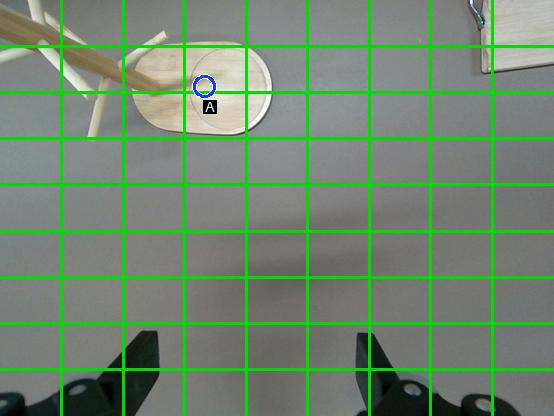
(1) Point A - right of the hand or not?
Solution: Nope.
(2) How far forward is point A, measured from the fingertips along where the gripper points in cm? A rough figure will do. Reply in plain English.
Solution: About 37 cm along the axis.
